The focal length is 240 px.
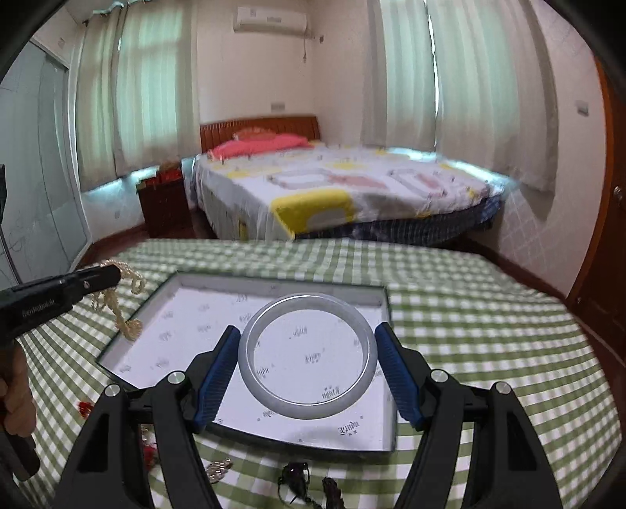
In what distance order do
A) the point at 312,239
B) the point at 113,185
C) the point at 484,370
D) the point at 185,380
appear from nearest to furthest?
1. the point at 185,380
2. the point at 484,370
3. the point at 312,239
4. the point at 113,185

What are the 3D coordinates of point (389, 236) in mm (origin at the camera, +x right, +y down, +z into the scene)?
(261, -103, 723)

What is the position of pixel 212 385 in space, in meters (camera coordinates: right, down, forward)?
(-0.034, 0.042, 0.074)

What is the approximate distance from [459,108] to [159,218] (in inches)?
99.80

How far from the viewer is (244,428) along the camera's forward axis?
18.0 centimetres

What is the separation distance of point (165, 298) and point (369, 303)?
0.31 meters

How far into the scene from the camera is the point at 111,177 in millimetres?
1593

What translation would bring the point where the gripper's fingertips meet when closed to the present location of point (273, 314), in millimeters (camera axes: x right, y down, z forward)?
(-19, -11, 2)

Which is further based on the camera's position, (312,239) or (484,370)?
(312,239)

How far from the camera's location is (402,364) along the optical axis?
0.08 meters

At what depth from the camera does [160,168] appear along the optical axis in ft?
5.78

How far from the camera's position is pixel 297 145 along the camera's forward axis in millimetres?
2043

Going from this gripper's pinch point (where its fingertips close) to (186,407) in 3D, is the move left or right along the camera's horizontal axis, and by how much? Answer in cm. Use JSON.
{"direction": "left", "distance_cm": 3.9}

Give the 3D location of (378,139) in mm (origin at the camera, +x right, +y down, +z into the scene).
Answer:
(619, -1106, 1779)

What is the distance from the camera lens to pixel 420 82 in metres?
1.17

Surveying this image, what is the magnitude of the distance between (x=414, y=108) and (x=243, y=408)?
192.7 centimetres

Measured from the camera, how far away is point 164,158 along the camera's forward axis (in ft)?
6.14

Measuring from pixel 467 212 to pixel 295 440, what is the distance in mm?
1172

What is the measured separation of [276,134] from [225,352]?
2.37m

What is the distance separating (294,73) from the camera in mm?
2131

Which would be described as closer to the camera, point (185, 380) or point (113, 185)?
point (185, 380)

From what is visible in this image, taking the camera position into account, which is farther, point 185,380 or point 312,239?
point 312,239

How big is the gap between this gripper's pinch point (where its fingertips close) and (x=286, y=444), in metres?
0.10

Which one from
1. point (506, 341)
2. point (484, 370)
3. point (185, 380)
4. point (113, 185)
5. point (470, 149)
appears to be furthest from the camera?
point (113, 185)

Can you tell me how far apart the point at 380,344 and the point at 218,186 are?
1080mm

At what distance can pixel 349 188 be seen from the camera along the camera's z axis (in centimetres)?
62.9

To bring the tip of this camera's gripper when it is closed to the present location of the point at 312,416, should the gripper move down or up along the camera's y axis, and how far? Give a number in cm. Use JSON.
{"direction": "down", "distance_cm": 3.0}
